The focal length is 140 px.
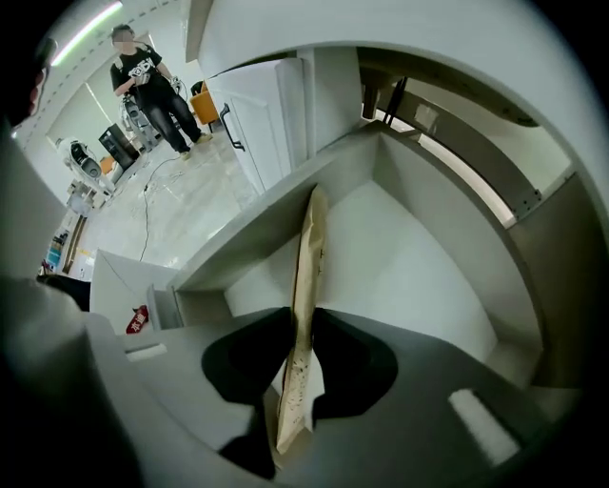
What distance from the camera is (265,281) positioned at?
0.139 metres

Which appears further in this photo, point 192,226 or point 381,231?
point 192,226

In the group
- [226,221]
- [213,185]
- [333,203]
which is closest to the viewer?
[333,203]

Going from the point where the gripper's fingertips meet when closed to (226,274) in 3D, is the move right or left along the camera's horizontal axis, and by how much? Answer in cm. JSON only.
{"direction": "left", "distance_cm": 6.8}

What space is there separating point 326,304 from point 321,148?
13.7cm

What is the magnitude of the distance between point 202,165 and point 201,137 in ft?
2.361

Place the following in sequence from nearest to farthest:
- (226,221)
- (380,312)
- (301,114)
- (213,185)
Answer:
(301,114)
(380,312)
(226,221)
(213,185)

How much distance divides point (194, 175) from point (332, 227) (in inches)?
56.95

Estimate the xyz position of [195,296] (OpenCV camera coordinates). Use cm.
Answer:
(-10.3, 5.3, 10.9)

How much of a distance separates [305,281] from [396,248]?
3.48 inches

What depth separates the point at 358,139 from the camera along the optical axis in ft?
0.310

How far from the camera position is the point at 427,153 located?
0.252ft

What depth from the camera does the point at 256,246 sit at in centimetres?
11.8

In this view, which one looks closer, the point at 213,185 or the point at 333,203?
the point at 333,203

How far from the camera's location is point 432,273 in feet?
0.348

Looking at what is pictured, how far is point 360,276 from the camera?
0.122m

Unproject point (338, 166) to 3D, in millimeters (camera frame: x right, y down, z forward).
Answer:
(24, -56, 102)

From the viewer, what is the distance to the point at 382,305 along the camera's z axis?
0.111m

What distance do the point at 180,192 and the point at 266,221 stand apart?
1401 millimetres

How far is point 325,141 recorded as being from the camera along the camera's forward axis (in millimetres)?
107

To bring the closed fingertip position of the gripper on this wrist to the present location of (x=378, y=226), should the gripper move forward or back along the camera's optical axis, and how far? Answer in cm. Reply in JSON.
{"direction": "forward", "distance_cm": 2.2}

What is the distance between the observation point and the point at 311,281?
0.317 ft

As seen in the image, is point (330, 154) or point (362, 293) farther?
point (362, 293)

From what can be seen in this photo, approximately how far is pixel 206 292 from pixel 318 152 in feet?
0.554

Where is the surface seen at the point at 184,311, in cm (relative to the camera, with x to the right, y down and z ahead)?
(-10.1, 5.9, 9.0)

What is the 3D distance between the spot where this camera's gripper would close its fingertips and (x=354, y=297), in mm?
51

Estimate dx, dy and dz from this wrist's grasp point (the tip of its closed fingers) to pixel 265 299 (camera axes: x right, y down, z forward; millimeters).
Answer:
(-34, 7, 28)
